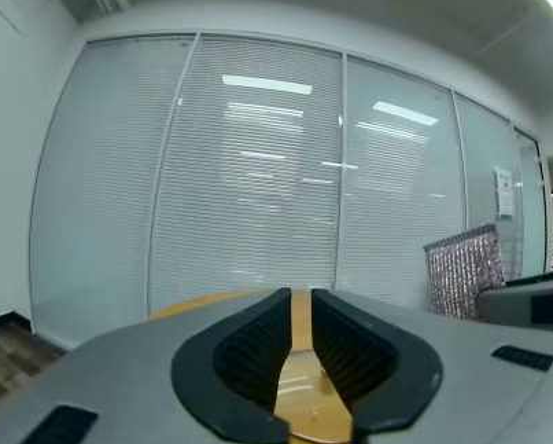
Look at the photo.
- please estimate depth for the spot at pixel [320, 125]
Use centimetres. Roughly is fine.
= 111
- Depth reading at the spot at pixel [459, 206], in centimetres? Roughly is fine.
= 117
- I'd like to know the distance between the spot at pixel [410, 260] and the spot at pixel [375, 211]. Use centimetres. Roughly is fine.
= 41
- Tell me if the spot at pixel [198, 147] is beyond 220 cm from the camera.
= No
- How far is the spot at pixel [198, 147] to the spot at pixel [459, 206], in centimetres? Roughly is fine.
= 178
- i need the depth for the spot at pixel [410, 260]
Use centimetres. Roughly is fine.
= 115
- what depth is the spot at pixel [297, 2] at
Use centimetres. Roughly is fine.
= 106
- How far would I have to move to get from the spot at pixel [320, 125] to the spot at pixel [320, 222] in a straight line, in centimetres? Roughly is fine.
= 57
